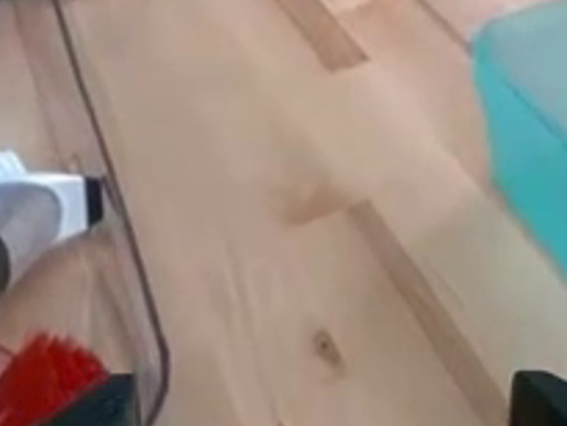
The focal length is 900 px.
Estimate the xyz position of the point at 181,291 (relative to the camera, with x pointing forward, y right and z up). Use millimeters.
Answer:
(367, -42, -32)

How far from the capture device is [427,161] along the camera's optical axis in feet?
1.321

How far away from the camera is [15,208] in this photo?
352 millimetres

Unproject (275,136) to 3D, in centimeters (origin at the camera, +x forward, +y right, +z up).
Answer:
(43.2, -0.4, 3.6)

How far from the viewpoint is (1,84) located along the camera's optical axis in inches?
19.82

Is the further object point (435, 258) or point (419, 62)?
point (419, 62)

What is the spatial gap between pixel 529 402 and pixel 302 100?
1.175 feet

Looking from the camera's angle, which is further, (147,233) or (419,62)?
(419,62)

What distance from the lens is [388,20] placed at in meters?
0.491

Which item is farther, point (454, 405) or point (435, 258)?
point (435, 258)

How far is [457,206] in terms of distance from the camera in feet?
1.243

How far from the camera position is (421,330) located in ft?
1.096

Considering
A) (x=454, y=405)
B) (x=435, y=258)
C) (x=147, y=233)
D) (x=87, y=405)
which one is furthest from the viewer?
(x=147, y=233)

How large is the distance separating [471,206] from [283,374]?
0.112m

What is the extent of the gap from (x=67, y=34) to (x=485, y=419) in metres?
0.345

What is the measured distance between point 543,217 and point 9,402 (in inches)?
8.12

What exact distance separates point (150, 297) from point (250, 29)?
20.0cm

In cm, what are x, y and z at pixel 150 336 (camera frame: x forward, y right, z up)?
(35.1, -5.2, -4.9)

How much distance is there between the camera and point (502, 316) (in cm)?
33.3

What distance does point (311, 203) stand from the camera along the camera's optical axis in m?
0.394

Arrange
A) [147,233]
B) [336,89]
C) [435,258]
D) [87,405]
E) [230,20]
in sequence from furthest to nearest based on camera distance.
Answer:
[230,20] → [336,89] → [147,233] → [435,258] → [87,405]

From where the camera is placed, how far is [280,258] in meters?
0.372

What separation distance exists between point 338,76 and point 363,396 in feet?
0.648
